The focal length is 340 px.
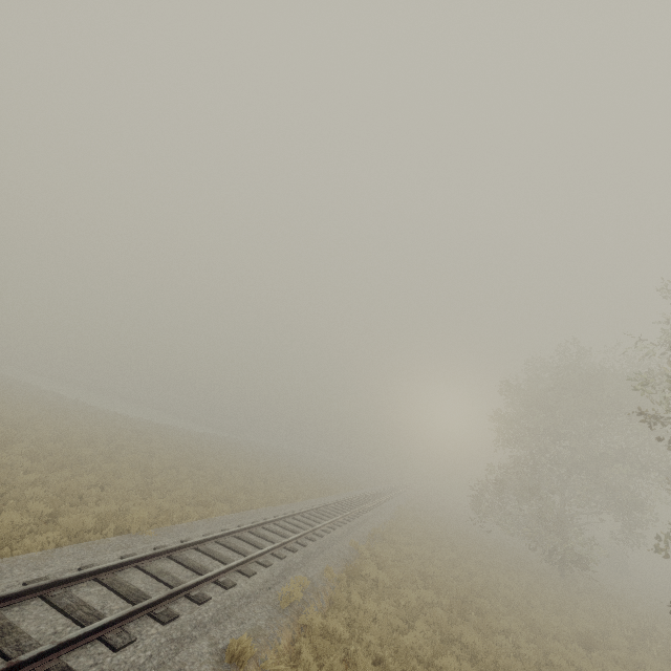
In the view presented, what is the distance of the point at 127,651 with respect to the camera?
18.0 feet

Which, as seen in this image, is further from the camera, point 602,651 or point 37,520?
point 602,651

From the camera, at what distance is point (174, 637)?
6188 mm

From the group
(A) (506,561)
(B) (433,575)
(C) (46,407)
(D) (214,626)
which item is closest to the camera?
(D) (214,626)

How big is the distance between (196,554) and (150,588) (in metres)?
2.43

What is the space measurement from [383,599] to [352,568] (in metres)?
1.43

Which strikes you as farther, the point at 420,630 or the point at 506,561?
the point at 506,561

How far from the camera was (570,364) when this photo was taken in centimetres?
2862

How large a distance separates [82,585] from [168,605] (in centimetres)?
174

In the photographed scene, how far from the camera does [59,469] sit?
14148mm

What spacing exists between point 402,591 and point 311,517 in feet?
22.8

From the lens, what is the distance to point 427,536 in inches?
931

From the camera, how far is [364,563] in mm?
13422

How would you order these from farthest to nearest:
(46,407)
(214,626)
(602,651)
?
(46,407) > (602,651) > (214,626)

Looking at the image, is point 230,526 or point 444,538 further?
point 444,538

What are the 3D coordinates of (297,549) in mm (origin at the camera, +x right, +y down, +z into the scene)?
(-1412, 7913, 12383)

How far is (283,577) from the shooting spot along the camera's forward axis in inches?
403

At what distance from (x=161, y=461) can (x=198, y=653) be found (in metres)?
17.4

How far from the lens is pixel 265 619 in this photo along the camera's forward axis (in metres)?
7.88

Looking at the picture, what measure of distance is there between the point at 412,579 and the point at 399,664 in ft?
21.4

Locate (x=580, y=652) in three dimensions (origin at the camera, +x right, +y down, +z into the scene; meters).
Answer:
(8.77, 11.37, 12.02)

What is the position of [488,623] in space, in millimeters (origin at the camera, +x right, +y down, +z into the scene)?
(5417, 10220, 11914)

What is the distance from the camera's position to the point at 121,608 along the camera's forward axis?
6.45 metres
